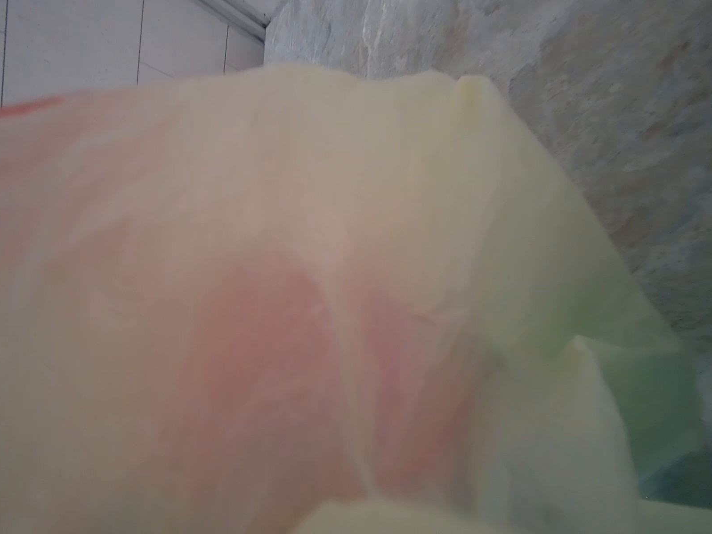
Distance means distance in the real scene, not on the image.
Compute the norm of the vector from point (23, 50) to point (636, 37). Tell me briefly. It comes to 60.5 cm.
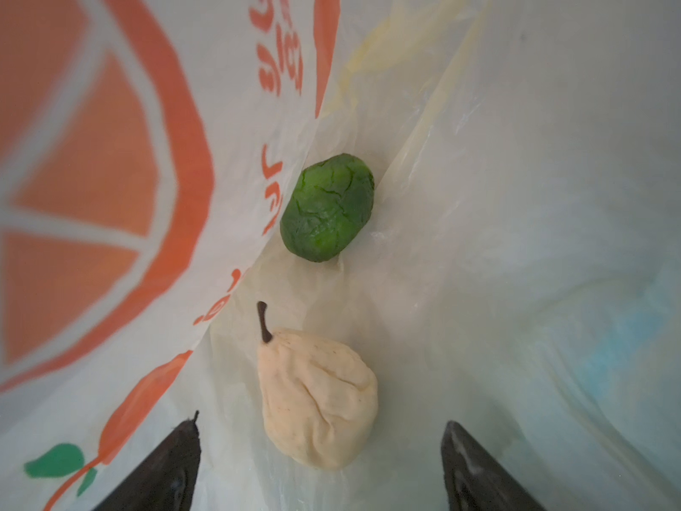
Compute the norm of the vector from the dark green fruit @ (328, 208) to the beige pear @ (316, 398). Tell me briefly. It comes to 11.7 cm.
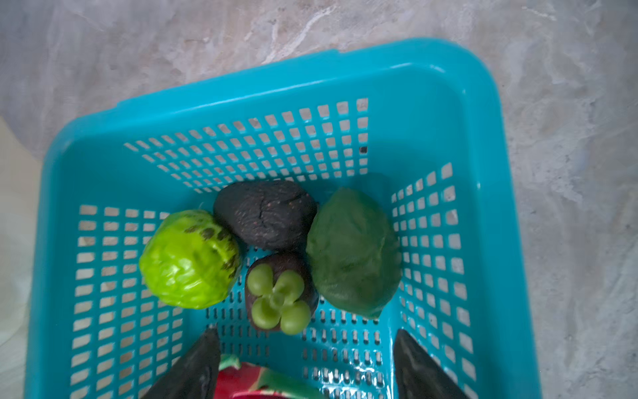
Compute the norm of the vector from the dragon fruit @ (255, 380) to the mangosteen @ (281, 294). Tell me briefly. It comes to 5.8 cm.
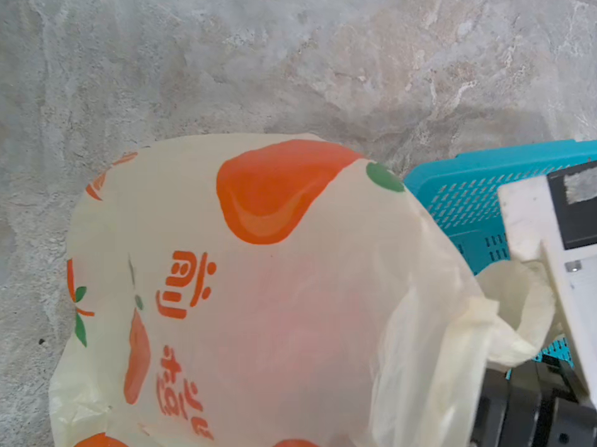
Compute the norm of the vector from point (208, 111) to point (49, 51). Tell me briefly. It comes to 11.1 cm.
